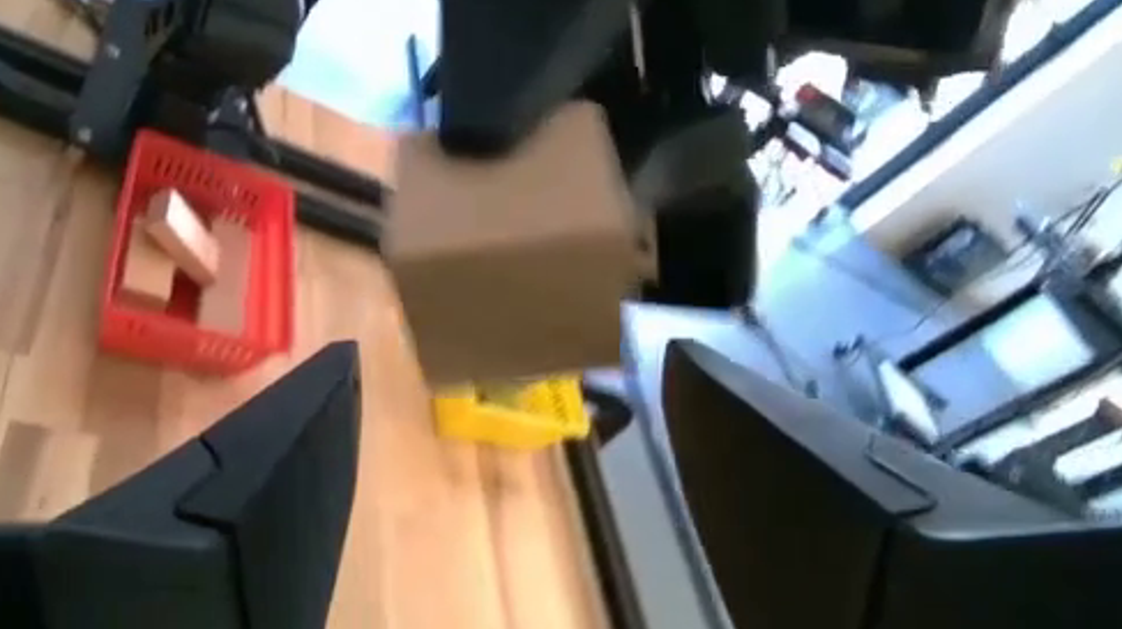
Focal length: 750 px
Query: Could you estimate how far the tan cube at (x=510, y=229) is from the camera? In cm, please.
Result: 10.1 cm
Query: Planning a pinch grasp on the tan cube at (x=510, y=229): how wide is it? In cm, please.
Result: 3.3 cm
